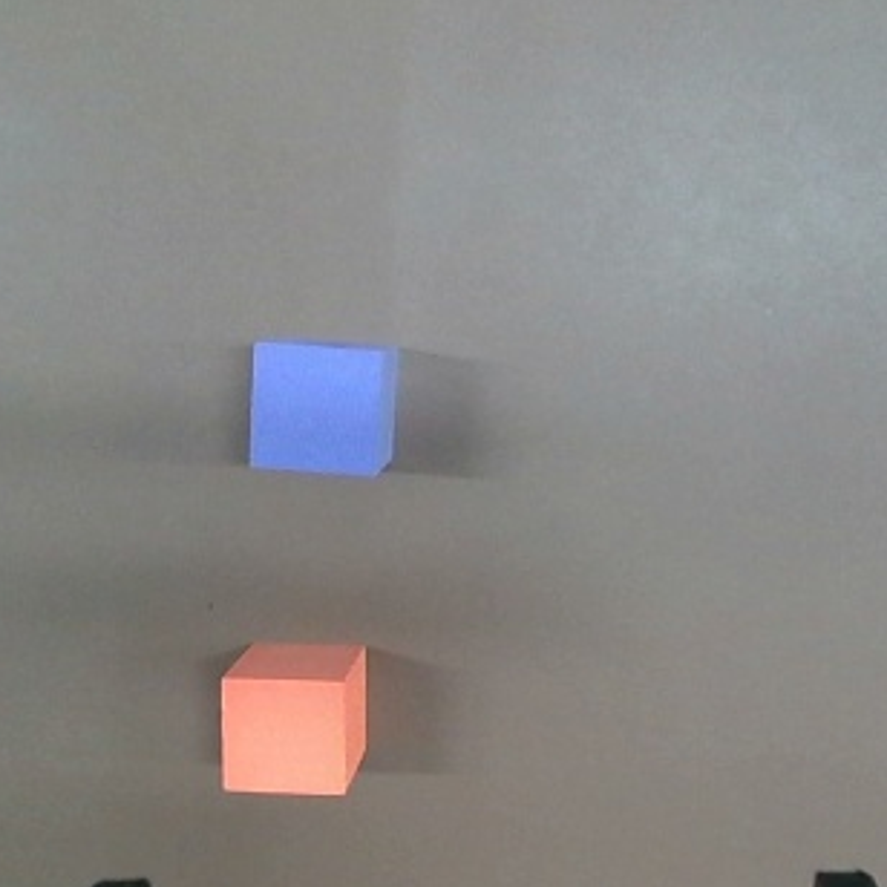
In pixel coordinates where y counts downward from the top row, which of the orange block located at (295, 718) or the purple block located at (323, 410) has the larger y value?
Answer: the orange block
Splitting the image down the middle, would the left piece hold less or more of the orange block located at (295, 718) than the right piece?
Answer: more
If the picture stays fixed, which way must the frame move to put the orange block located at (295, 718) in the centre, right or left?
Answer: left
